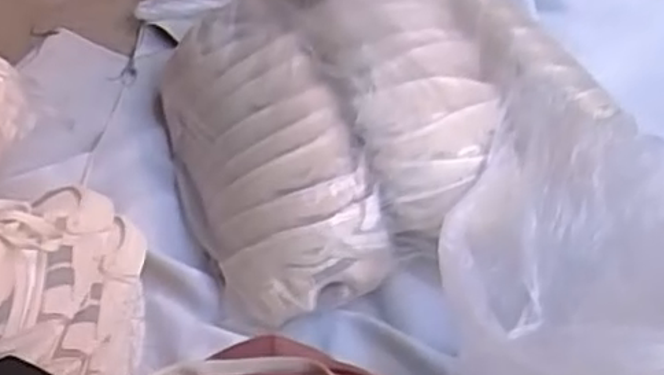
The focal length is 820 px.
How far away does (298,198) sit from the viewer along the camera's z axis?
77.5cm

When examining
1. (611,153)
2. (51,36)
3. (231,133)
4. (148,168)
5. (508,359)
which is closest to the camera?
(508,359)

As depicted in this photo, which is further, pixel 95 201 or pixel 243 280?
pixel 243 280

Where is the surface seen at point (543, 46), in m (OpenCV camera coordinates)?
(0.224, -0.149, 0.890)

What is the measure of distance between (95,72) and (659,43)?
76.9 cm

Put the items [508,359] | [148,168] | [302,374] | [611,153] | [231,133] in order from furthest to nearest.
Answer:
[148,168] → [231,133] → [611,153] → [508,359] → [302,374]

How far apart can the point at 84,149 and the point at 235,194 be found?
0.250m

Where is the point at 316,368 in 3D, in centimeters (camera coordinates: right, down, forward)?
(-0.7, 8.5, 38.3)

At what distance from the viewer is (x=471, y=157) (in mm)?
809

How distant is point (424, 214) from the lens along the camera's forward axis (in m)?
0.789

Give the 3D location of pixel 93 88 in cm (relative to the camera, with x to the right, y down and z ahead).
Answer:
(-29.9, -12.4, 102.1)

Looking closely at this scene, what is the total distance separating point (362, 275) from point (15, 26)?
601 millimetres

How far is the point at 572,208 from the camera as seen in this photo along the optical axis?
2.532ft

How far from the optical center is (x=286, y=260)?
773 mm

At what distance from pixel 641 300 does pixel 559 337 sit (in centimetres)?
9.9

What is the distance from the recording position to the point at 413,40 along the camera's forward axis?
841 mm

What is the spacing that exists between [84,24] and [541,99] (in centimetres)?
58.5

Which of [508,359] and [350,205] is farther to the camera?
[350,205]

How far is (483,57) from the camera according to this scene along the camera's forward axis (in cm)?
87.6

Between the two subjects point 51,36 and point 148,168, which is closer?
point 148,168

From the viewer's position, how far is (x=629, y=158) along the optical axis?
736mm

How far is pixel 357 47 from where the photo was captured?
0.830 meters

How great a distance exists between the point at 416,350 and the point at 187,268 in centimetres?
24.7
